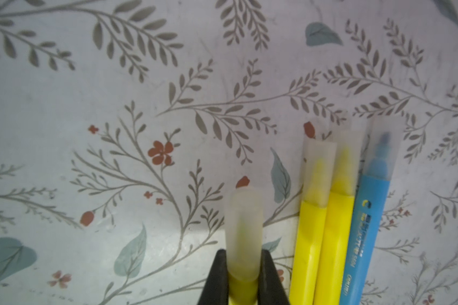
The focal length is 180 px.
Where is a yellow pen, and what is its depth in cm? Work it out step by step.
Position in the image: (318, 198)
Edges: (297, 230), (322, 233)
Size in pixels = √((322 - 297)² + (233 - 230)²) = 25 px
Physical size ≈ 1.5 cm
Depth = focal length · physical size / size in pixels = 180 · 1.5 / 25 = 10.8 cm
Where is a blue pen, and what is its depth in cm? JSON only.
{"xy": [388, 127], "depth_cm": 11.3}
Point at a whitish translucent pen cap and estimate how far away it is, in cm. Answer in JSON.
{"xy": [313, 174], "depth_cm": 10.7}
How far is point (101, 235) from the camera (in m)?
0.101
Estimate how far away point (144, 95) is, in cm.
9.1
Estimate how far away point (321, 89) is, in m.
0.106
